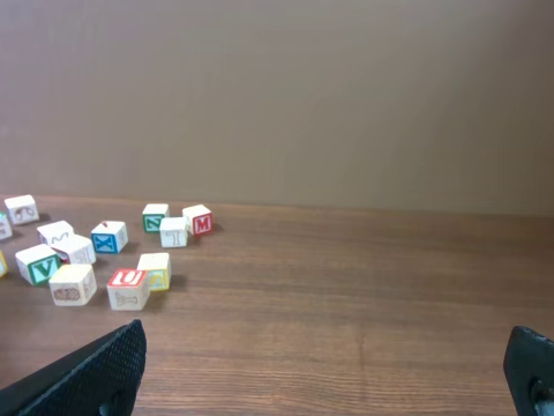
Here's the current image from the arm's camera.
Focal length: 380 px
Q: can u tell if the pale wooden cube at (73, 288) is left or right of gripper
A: left
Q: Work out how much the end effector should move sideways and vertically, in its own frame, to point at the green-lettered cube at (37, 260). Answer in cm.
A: left: 30.9; down: 14.5
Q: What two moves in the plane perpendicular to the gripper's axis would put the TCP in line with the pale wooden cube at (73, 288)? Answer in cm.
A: left: 25.3; down: 15.6
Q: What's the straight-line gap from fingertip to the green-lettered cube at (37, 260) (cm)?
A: 43.1
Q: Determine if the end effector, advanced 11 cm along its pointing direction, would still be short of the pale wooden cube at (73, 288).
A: yes
